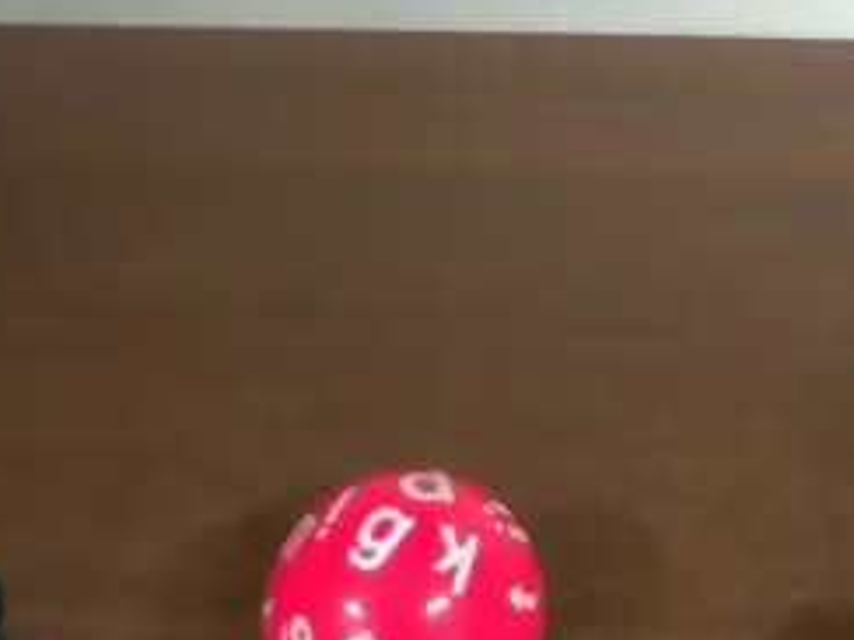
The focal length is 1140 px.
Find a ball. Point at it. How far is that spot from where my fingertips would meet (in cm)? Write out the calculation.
Where the fingertips would meet: at (560, 625), depth ≈ 9.5 cm
Ball: at (407, 582), depth ≈ 23.9 cm
Forward = object depth - fingertip depth = 23.9 - 9.5 = 14.4 cm
Right of the fingertips ≈ -3.4 cm
Down from the fingertips ≈ 4.2 cm
Straight-line distance = sqrt(forward^2 + right^2 + down^2) = sqrt(14.4^2 + (-3.4)^2 + 4.2^2) = 15.4 cm
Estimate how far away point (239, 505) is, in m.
0.333
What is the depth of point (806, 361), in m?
0.385
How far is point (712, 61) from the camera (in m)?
0.592
